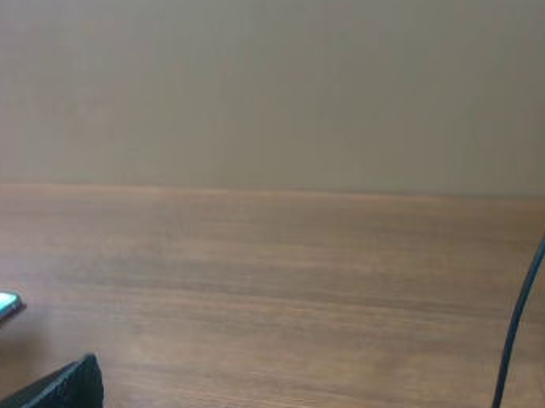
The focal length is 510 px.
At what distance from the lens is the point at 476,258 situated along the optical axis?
461 millimetres

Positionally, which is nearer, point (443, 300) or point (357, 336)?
point (357, 336)

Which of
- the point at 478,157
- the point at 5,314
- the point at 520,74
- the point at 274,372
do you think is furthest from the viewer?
the point at 478,157

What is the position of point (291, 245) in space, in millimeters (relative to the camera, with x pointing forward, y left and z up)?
(527, -21, -43)

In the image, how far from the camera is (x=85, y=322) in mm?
449

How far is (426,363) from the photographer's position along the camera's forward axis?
34.8 cm

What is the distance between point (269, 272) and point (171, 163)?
0.273 meters

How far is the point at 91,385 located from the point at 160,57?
582mm

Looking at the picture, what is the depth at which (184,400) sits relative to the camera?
351 mm

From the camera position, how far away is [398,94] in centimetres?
56.0

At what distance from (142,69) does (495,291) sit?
48.1 centimetres

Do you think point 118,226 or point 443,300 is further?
point 118,226

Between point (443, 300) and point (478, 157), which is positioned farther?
point (478, 157)

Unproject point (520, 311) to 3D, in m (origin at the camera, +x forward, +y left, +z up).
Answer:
(0.369, -0.191, -0.083)

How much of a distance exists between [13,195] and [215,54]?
0.348 meters

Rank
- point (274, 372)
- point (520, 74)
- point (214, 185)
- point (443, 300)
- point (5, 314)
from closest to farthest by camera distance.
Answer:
point (274, 372), point (443, 300), point (5, 314), point (520, 74), point (214, 185)

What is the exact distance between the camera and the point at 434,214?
55.2cm

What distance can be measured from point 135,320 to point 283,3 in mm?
358

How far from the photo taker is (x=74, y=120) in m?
0.713

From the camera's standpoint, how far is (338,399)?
33.1cm

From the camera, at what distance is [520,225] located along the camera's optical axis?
1.661 ft

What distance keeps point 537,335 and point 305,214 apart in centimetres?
29.5

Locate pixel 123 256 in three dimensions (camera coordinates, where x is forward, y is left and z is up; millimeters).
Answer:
(548, 149, -54)
